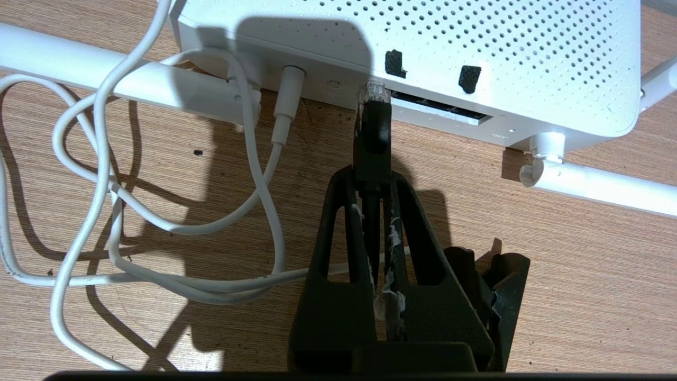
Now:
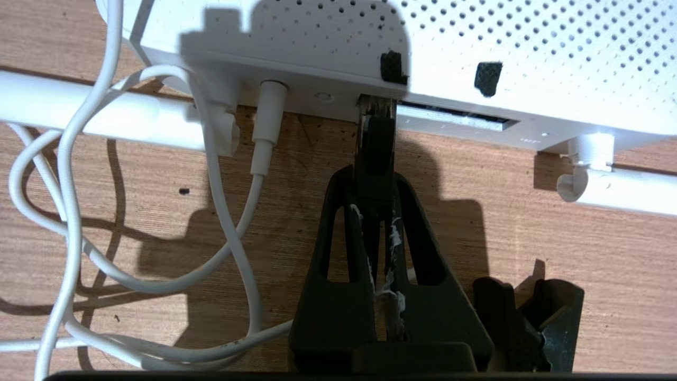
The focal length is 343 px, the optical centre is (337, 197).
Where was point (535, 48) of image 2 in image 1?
[507, 58]
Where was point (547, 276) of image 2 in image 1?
[502, 252]
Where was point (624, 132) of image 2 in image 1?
[573, 131]
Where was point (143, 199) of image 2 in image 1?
[160, 156]
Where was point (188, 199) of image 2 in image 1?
[201, 160]
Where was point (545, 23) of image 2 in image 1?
[515, 39]
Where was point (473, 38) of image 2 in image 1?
[459, 46]
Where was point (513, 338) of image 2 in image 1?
[471, 293]
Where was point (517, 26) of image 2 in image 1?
[494, 40]
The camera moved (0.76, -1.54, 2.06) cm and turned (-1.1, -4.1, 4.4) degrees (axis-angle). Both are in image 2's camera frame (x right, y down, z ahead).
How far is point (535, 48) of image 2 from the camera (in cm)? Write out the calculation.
Match in image 1: (507, 58)
Lens distortion: small
With the camera's turn undone = (507, 58) rotated by (1.1, 4.1, -4.4) degrees = (528, 30)
Disparity in y = 30 - 48 = -18 px
Pixels from centre = 30 - 197 = -167 px
Depth = (focal length * move down - pixels from centre * move ahead) / disparity = (343 * (-1.54) - (-167) * 2.06) / (-18) = (-528.22 - (-344.02)) / (-18) = -184.2 / (-18) = 10.2 cm
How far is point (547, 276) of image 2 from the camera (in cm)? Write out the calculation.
Match in image 1: (502, 252)
Lens distortion: small
With the camera's turn undone = (502, 252) rotated by (1.1, 4.1, -4.4) degrees = (537, 233)
Disparity in y = 233 - 276 = -43 px
Pixels from centre = 233 - 197 = 36 px
Depth = (focal length * move down - pixels from centre * move ahead) / disparity = (343 * (-1.54) - 36 * 2.06) / (-43) = (-528.22 - 74.16) / (-43) = -602.38 / (-43) = 14.0 cm
